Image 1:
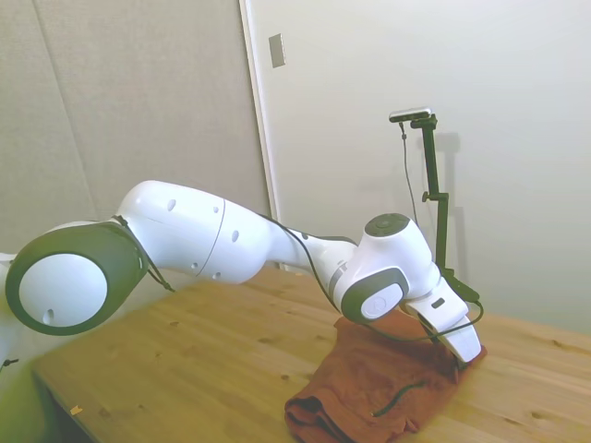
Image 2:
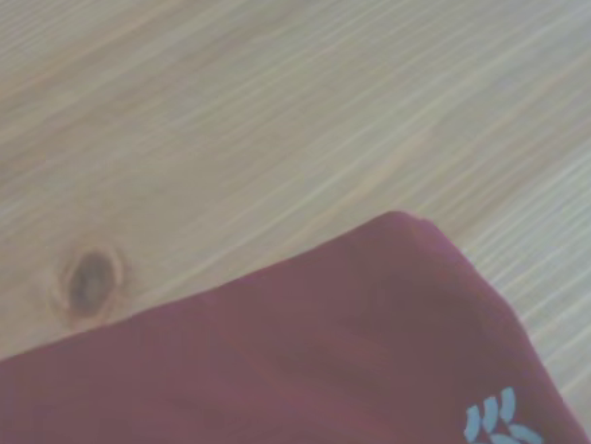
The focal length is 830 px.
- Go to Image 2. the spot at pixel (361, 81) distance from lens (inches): 9.0
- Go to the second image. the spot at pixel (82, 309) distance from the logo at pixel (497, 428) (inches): 4.0
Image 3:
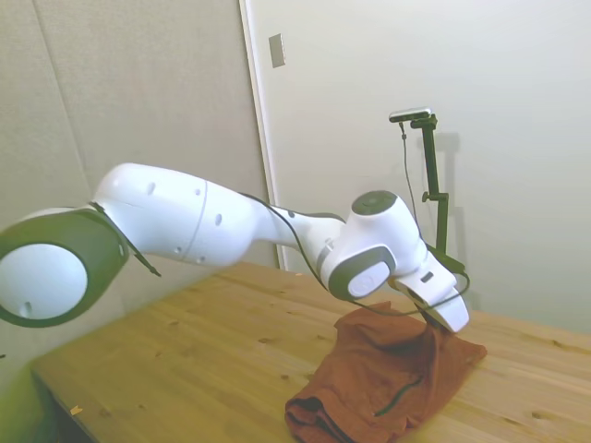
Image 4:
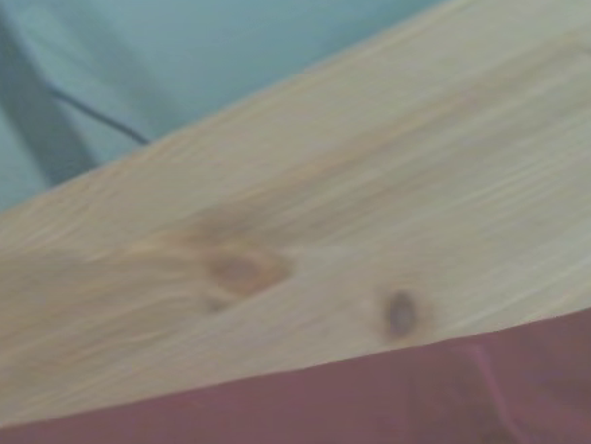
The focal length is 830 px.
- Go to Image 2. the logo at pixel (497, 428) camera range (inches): 6.9
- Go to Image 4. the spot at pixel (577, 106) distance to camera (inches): 11.9
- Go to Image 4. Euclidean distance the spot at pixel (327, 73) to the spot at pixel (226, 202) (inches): 2.7
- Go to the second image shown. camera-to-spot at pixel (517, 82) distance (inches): 8.8
